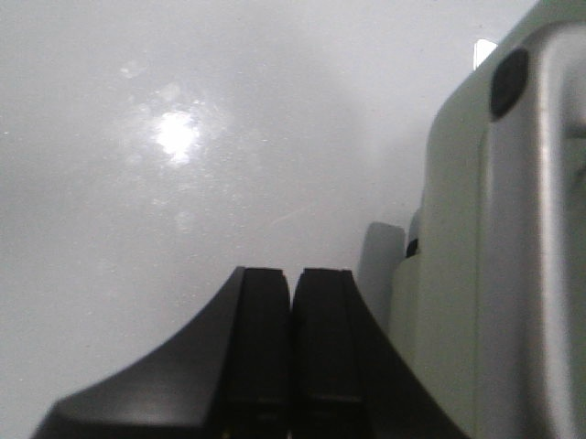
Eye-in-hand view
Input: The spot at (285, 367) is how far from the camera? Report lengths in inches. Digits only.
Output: 3.1
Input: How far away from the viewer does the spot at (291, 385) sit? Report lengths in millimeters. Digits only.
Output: 76
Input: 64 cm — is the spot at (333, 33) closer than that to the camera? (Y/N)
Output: Y.
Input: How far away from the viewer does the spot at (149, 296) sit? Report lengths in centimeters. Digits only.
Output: 28.6
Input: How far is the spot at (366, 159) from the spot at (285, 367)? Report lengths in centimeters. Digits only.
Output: 31.1
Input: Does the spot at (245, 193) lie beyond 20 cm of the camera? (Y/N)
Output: Y.
